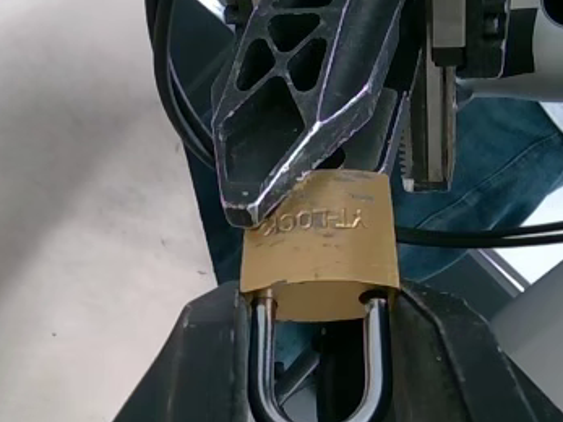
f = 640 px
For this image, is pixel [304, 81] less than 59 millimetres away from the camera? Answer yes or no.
No
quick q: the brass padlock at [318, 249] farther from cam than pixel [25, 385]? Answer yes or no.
No
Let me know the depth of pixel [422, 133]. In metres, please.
0.17 metres
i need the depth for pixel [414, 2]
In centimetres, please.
13 centimetres
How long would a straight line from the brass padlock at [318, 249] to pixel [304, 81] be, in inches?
1 inch
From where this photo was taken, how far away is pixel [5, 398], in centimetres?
20 centimetres
